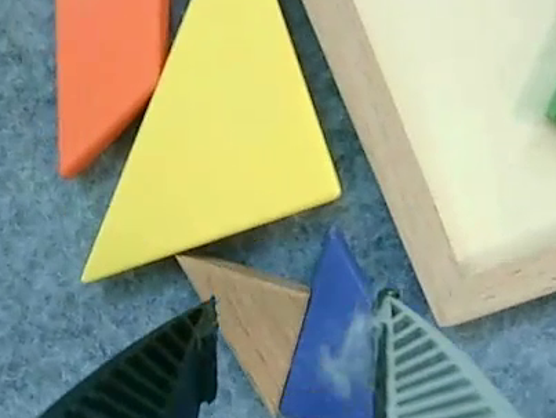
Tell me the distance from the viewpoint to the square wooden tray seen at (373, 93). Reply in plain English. Approximately 141 millimeters.
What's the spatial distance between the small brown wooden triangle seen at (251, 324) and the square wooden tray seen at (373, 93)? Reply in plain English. About 62 millimeters.
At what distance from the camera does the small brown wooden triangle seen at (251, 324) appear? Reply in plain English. Close to 151 millimeters.
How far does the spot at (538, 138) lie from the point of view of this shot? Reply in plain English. Somewhere near 141 millimeters.
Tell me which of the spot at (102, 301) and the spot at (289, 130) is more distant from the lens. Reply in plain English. the spot at (102, 301)
